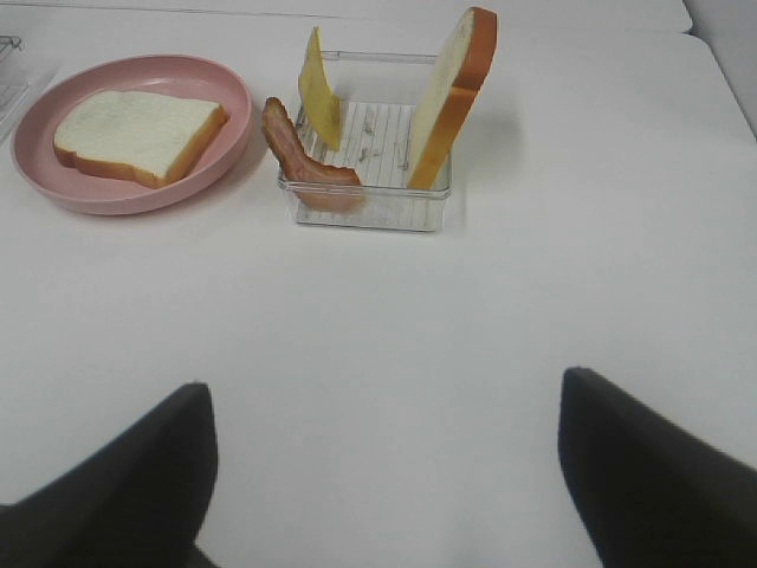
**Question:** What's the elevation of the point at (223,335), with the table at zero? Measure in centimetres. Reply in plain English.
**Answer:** Its height is 0.0cm.

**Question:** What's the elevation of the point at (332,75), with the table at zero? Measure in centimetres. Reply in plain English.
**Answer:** Its height is 2.7cm.

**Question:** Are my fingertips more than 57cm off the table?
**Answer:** Nope.

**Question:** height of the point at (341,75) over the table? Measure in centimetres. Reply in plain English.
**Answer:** Its height is 2.7cm.

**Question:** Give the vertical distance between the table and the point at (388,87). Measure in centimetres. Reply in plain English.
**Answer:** Its height is 1.7cm.

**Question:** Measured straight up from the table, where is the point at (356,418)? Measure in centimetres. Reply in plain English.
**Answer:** It's 0.0cm up.

